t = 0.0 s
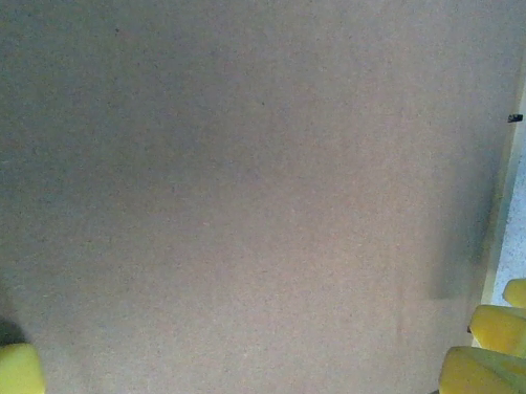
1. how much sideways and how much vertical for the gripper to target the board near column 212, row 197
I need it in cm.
left by 0.8 centimetres; up by 2.2 centimetres
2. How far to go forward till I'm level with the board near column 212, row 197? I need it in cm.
4.6 centimetres
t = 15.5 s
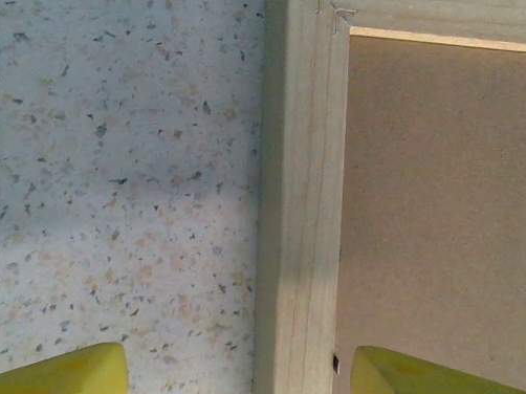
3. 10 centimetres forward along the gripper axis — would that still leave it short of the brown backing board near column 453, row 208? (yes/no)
no
